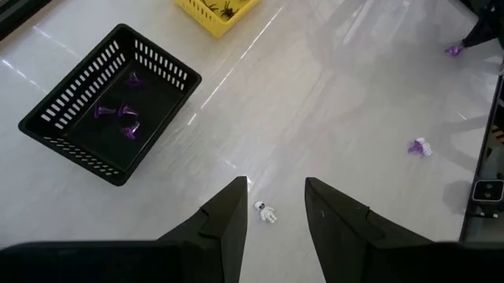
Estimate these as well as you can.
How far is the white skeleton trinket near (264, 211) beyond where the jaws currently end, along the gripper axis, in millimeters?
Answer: About 198 mm.
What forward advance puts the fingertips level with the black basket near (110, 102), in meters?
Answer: About 0.217 m.
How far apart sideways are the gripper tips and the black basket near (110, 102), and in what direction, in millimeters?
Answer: My estimate is 189 mm left.
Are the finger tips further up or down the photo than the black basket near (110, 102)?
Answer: In the photo, the finger tips appear further down.
